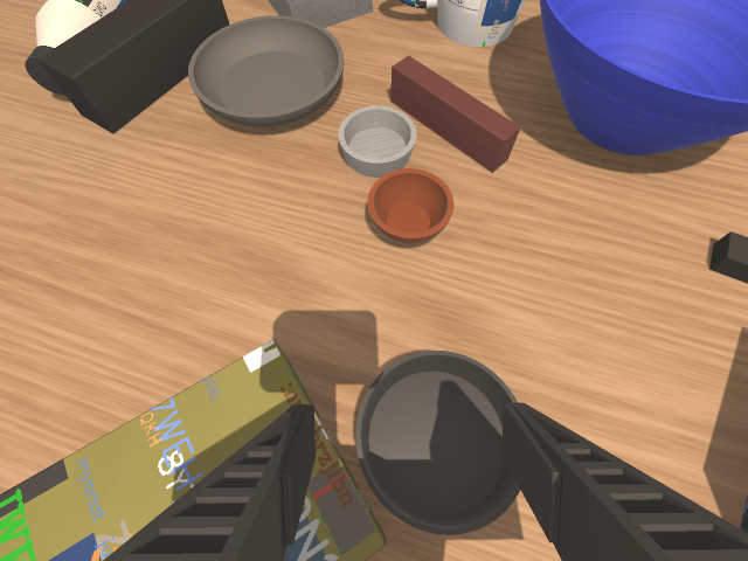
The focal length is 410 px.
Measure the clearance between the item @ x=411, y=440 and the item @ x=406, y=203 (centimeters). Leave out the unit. 6.5
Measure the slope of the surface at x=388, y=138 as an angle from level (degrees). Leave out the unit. 0
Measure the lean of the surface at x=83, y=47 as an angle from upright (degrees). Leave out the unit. 90
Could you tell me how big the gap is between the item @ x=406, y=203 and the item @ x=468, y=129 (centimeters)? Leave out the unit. 4.4
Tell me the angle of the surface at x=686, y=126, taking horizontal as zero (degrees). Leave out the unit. 62
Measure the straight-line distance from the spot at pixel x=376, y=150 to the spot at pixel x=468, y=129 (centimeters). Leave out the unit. 6.2
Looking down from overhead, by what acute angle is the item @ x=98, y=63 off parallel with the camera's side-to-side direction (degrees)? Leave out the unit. 57
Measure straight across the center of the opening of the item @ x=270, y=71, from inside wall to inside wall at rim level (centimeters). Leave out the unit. 10.4
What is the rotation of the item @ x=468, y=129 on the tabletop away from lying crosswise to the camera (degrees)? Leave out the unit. 46
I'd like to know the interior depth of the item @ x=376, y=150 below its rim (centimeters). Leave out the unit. 1.3
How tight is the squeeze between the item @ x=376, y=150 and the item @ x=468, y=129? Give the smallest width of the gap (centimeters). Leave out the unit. 1.6
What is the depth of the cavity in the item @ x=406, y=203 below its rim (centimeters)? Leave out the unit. 2.0
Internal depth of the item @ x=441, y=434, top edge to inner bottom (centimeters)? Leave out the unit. 1.9
